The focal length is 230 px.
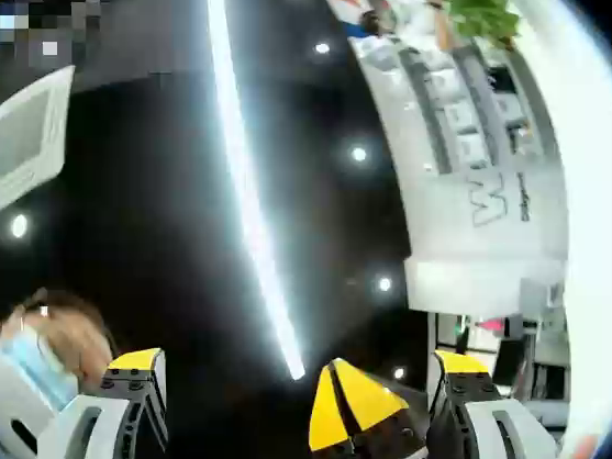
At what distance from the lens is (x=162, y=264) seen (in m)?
0.385

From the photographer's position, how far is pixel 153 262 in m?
0.373

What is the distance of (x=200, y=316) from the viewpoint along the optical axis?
1.370 feet

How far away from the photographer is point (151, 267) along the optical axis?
37.0 cm

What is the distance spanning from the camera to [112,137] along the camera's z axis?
1.034 ft

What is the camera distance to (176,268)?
0.402 m
